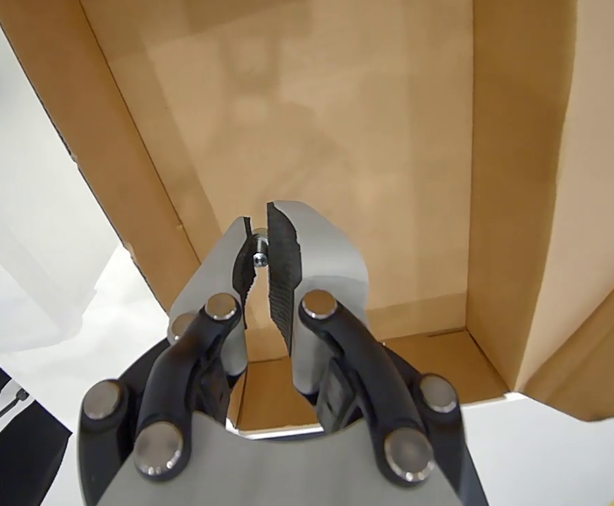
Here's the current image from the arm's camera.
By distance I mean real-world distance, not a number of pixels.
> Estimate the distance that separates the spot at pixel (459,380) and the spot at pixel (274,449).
251 millimetres
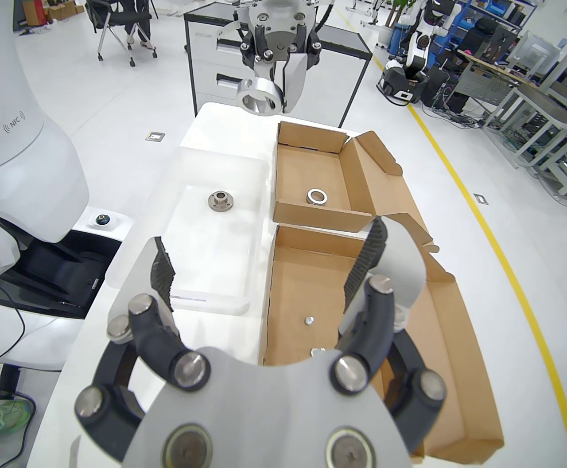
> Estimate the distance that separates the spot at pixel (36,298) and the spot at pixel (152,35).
4034 millimetres
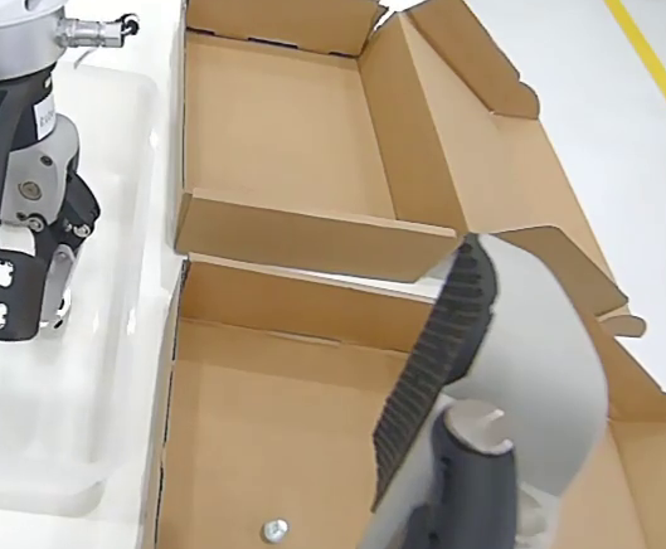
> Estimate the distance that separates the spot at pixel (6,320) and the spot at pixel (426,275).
392 millimetres
